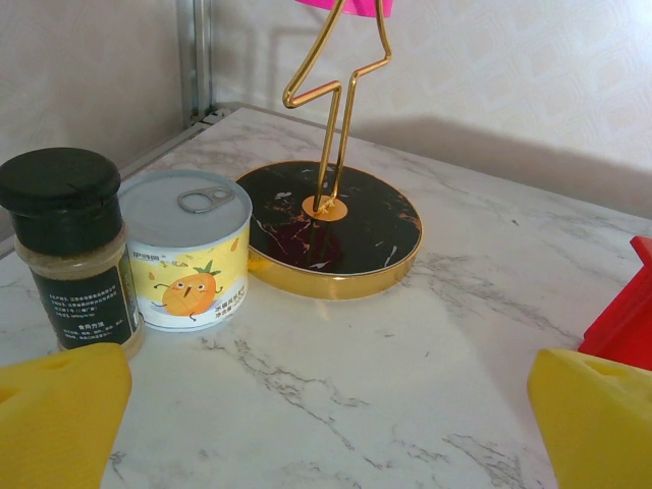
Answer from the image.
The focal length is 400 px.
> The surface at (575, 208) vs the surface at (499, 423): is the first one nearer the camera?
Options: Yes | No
No
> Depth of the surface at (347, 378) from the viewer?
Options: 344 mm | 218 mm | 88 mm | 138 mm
218 mm
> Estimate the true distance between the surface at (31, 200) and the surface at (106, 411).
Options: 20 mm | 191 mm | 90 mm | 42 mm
90 mm
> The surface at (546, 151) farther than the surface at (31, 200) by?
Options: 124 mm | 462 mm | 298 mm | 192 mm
298 mm
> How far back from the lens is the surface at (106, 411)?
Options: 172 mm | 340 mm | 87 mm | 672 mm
87 mm
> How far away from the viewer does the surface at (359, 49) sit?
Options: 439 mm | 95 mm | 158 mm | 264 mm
439 mm
